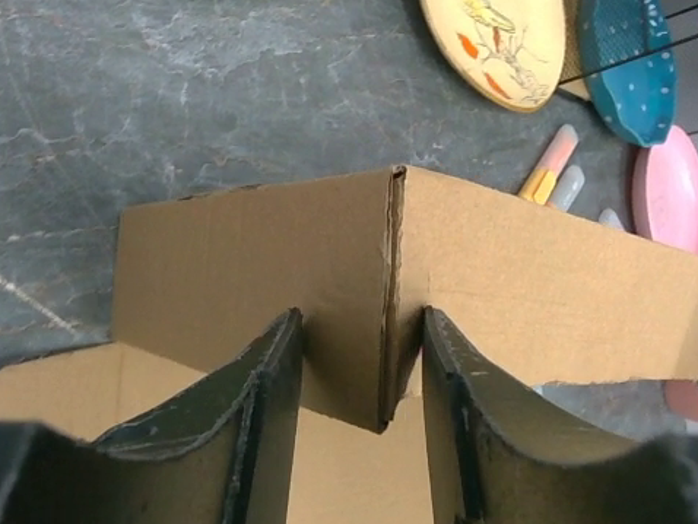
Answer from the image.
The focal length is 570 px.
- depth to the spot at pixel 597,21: 21 inches
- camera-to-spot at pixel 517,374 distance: 7 inches
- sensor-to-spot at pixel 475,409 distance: 3 inches
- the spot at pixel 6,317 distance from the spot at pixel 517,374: 8 inches
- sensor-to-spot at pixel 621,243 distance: 8 inches
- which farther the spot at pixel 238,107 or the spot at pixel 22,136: the spot at pixel 238,107
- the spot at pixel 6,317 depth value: 9 inches
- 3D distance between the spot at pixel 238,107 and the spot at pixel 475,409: 10 inches
